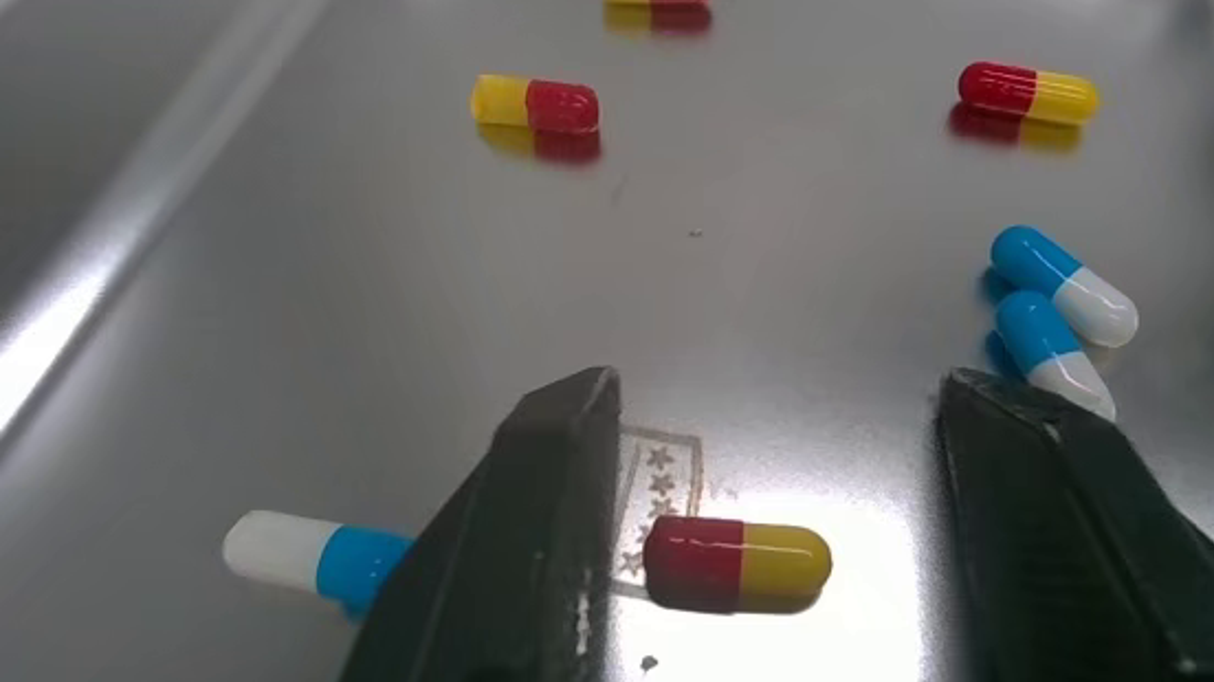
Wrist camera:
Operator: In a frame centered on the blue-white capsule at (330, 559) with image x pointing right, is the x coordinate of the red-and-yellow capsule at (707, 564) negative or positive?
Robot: positive
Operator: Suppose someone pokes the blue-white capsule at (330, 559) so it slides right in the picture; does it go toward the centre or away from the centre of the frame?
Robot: toward the centre
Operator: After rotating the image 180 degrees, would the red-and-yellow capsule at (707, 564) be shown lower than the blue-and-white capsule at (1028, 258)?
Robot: no
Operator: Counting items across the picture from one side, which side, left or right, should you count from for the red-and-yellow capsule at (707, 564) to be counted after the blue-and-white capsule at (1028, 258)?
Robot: right
